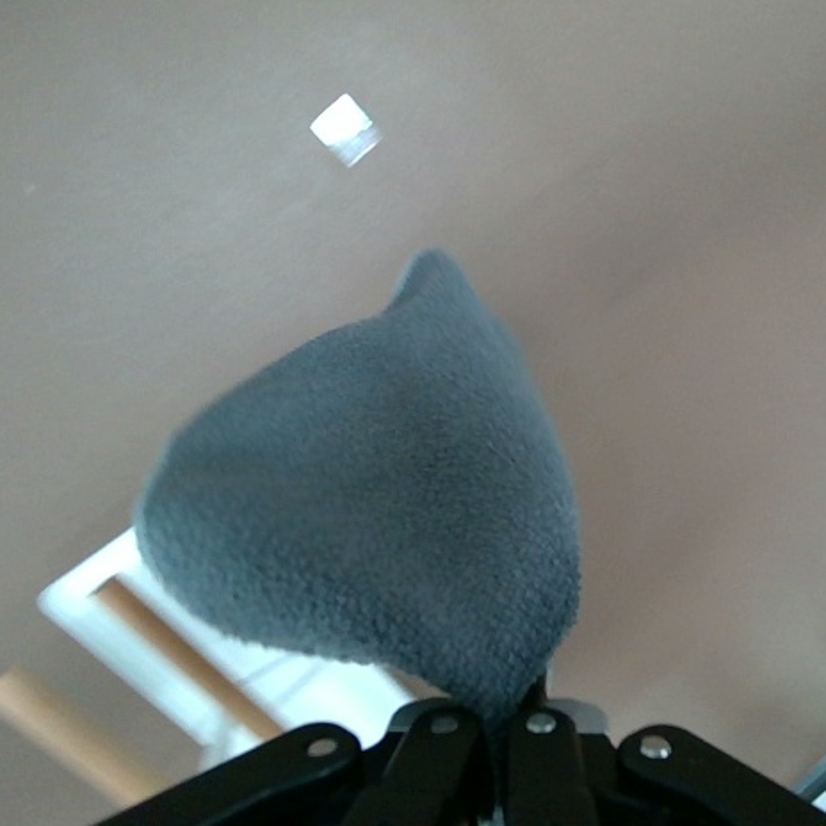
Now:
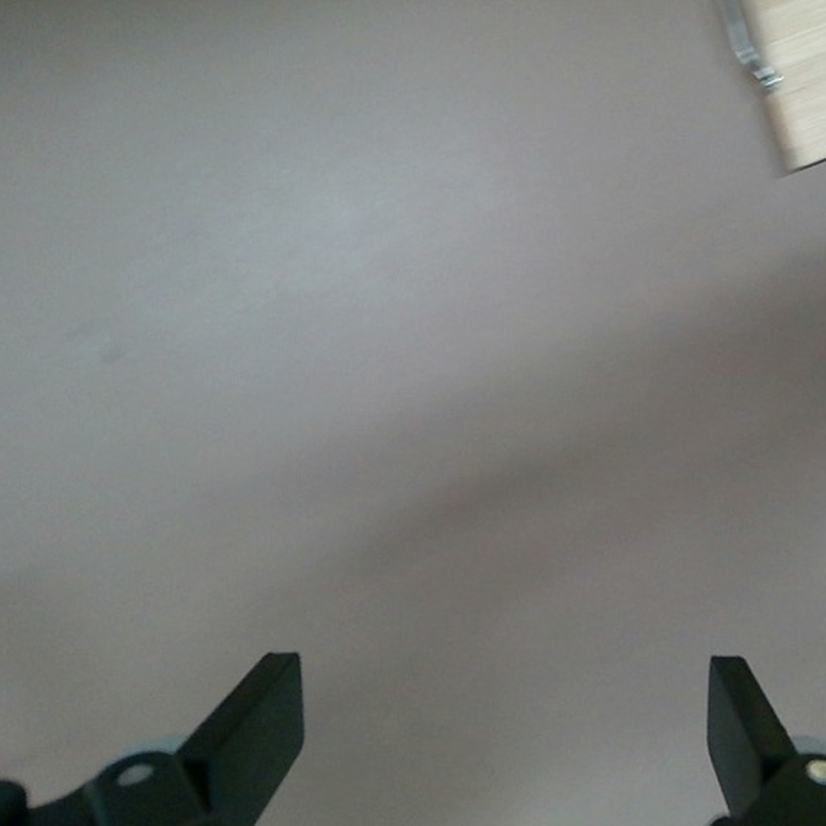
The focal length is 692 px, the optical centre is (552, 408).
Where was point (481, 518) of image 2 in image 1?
[763, 240]
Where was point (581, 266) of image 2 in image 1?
out of view
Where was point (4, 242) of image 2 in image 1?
[222, 14]
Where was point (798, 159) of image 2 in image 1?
out of view
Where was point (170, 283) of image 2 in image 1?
[408, 30]
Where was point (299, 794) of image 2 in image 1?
[646, 571]
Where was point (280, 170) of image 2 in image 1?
out of view
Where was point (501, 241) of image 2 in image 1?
out of view
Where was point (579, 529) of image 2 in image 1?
out of view
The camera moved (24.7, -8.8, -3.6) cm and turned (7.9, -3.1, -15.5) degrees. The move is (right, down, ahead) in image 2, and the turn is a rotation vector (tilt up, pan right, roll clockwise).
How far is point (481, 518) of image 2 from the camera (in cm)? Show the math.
In image 1: (763, 240)
Lens distortion: small
With the camera's turn undone = (763, 240) rotated by (-7.9, 3.1, 15.5) degrees = (825, 402)
Parallax in x = 825 − 481 = 344 px
Pixels from centre = 825 − 552 = 273 px
Depth = (focal length × move right − pixels from centre × move ahead) ÷ parallax = (692 × 24.7 − 273 × (-3.6)) ÷ 344 = (17092.4 − (-982.8)) ÷ 344 = 18075.2 ÷ 344 = 52.5 cm
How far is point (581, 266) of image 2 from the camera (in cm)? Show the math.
In image 1: out of view, so can't triangulate
Depth by eye ≈ 51.2 cm
